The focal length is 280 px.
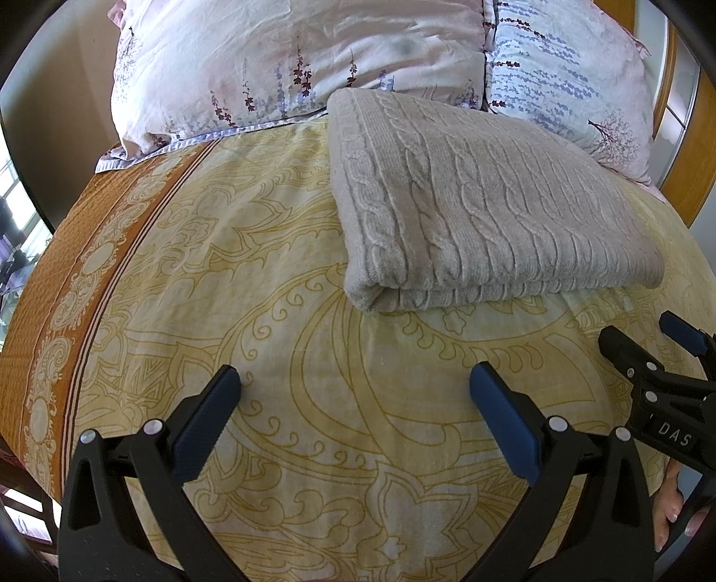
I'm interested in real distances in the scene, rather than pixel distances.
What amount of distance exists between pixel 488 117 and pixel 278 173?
7.28 inches

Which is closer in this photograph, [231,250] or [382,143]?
[382,143]

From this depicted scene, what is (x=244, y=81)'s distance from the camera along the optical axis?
0.217 metres

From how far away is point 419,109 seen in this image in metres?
0.163

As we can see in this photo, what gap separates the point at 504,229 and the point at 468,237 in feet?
0.072

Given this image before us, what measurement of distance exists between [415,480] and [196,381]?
107 mm

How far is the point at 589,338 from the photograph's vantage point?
0.389 feet

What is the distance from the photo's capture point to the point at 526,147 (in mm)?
146

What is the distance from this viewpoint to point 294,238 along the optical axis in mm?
160

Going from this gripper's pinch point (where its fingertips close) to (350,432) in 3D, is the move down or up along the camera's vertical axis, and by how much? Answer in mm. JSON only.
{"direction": "down", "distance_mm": 21}

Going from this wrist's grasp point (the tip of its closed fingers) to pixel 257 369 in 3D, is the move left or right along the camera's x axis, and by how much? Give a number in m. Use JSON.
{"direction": "left", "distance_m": 0.044}

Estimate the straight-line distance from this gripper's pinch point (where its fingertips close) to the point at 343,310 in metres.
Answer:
0.027

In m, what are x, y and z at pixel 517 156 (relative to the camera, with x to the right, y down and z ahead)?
(0.105, -0.088, 0.140)

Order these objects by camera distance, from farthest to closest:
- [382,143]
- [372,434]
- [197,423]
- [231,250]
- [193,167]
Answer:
[193,167] > [231,250] > [382,143] > [372,434] > [197,423]

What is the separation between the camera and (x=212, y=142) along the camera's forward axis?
0.273m

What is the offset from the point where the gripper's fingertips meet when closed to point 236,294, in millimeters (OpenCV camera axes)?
(-64, -34, 8)

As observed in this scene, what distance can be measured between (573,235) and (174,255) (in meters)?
0.250

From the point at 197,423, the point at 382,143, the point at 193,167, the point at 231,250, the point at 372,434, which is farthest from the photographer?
the point at 193,167

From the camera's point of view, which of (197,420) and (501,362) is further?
(501,362)

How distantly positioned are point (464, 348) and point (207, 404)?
111 millimetres

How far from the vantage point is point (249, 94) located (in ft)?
0.764

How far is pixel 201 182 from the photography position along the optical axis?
0.213 m

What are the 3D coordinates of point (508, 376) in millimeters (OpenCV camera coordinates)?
(72, 40, 112)

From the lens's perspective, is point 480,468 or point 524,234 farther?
point 524,234

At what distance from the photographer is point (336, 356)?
0.119 m

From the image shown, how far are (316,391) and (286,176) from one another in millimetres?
168

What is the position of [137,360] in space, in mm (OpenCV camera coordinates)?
(-121, 38, 113)
